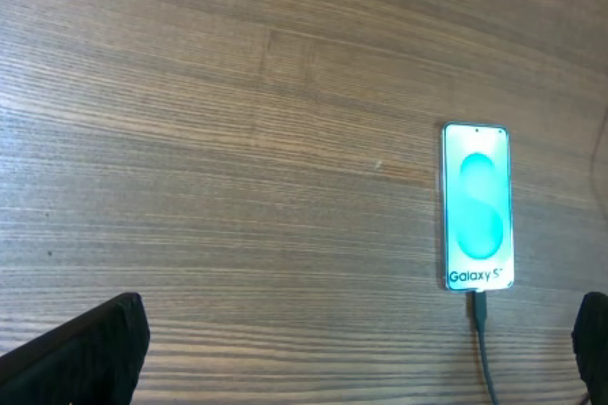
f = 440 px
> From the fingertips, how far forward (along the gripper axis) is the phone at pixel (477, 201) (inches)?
10.5
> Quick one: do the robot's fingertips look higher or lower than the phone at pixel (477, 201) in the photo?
lower
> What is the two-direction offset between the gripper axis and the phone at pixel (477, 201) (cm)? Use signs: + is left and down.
-10.0, 13.3
